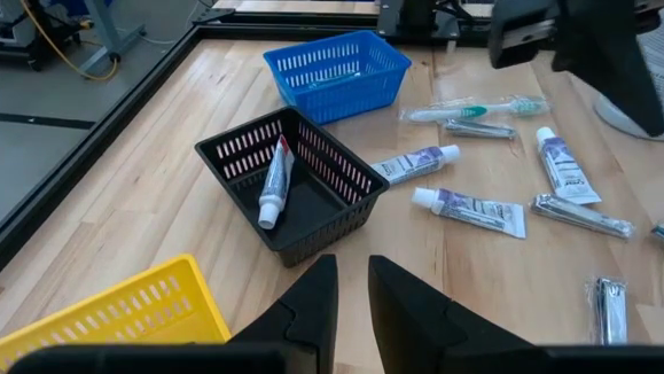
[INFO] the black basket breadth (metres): 0.114
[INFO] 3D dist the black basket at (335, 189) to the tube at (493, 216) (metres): 0.148
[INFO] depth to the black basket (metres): 0.366
